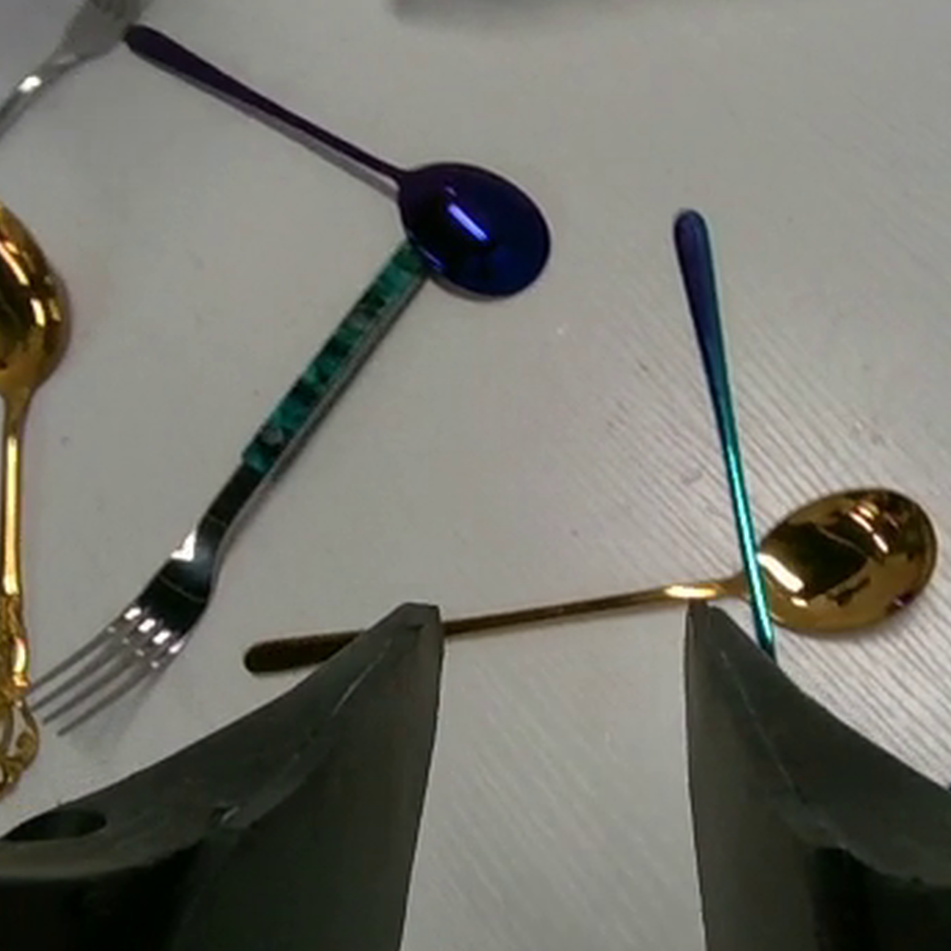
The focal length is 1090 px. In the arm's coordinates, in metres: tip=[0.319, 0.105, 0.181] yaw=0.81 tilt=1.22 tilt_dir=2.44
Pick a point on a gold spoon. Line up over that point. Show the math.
Gold spoon: at (6, 294)
Going straight down, the gripper lands at: (681, 762)
Error right in the image ≈ -0.229 m
Error up in the image ≈ 0.158 m
Image right, in the arm's axes = (cos(yaw), sin(yaw)) = (cos(0.81), sin(0.81)) = (0.689, 0.724)
Image up, in the arm's axes = (-sin(yaw), cos(yaw)) = (-0.724, 0.689)
Move = error right × image right + error up × image up = -0.229 × (0.689, 0.724) + 0.158 × (-0.724, 0.689) = (-0.272, -0.057) m
Target = tip + move = (0.319, 0.105) + (-0.272, -0.057) = (0.047, 0.048) m
Length of the move = √((-0.272)² + (-0.057)²) = 0.278 m
Lined up before moving (within 0.02 m)? 0.278 ≥ 0.02, so no
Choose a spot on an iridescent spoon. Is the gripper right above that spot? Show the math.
Iridescent spoon: at (479, 230)
Going straight down, the gripper lands at: (681, 762)
Error right in the image ≈ -0.062 m
Error up in the image ≈ 0.170 m
Image right, in the arm's axes = (cos(yaw), sin(yaw)) = (cos(0.81), sin(0.81)) = (0.689, 0.724)
Image up, in the arm's axes = (-sin(yaw), cos(yaw)) = (-0.724, 0.689)
Move = error right × image right + error up × image up = -0.062 × (0.689, 0.724) + 0.170 × (-0.724, 0.689) = (-0.166, 0.072) m
Target = tip + move = (0.319, 0.105) + (-0.166, 0.072) = (0.153, 0.177) m
Length of the move = √((-0.166)² + 0.072²) = 0.181 m
Lined up (within 0.02 m)? 0.181 ≥ 0.02, so no
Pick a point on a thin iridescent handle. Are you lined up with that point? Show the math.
Thin iridescent handle: at (399, 280)
Going straight down, the gripper lands at: (681, 762)
Error right in the image ≈ -0.090 m
Error up in the image ≈ 0.157 m
Image right, in the arm's axes = (cos(yaw), sin(yaw)) = (cos(0.81), sin(0.81)) = (0.689, 0.724)
Image up, in the arm's axes = (-sin(yaw), cos(yaw)) = (-0.724, 0.689)
Move = error right × image right + error up × image up = -0.090 × (0.689, 0.724) + 0.157 × (-0.724, 0.689) = (-0.176, 0.043) m
Target = tip + move = (0.319, 0.105) + (-0.176, 0.043) = (0.143, 0.148) m
Length of the move = √((-0.176)² + 0.043²) = 0.181 m
Lined up (within 0.02 m)? 0.181 ≥ 0.02, so no
